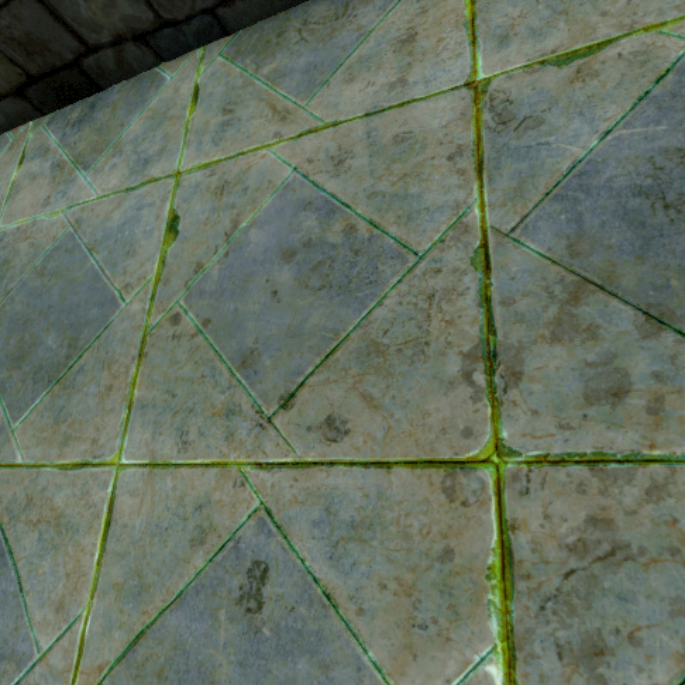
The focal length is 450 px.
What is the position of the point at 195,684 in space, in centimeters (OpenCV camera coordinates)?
(-40, 92, 123)

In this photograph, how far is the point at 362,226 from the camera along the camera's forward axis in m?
1.47

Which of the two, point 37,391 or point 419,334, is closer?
point 419,334

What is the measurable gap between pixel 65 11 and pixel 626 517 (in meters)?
2.79

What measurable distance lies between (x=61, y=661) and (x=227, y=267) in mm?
1367

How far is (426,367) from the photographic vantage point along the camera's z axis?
1260mm

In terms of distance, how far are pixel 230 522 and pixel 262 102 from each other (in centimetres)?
161

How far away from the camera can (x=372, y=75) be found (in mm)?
1657

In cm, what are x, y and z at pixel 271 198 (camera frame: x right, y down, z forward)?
(-27, -54, 166)

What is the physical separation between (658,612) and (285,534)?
2.80 ft

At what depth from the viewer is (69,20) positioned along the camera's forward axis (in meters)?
1.97

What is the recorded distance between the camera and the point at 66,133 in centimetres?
234

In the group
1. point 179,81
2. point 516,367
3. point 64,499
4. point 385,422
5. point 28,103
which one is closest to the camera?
point 516,367

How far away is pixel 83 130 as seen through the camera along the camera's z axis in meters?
2.29

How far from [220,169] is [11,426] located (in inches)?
53.2

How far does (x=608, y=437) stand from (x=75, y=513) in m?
1.65

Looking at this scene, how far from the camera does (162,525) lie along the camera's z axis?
1.41m

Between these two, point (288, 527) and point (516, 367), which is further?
point (288, 527)

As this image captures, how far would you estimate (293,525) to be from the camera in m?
1.26

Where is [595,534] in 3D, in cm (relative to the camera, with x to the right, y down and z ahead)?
(55, 42, 102)

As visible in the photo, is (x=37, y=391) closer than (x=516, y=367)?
No

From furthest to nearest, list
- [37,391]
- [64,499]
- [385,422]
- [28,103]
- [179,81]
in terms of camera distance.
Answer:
[28,103] > [179,81] > [37,391] > [64,499] > [385,422]

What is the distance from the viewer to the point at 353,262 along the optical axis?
4.74 ft
